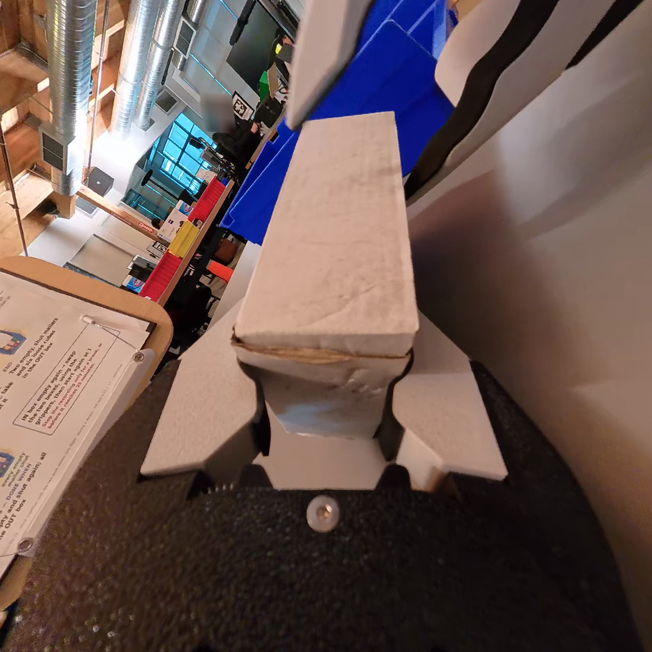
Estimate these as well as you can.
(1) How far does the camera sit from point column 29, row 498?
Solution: About 27.3 cm.
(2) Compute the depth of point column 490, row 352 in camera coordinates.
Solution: About 13.3 cm.
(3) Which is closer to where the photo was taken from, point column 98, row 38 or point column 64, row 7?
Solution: Point column 64, row 7.
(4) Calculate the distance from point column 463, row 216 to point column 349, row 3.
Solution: About 14.7 cm.
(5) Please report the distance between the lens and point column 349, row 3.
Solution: About 7.3 cm.
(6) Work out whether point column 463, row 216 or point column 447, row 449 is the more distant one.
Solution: Point column 463, row 216.
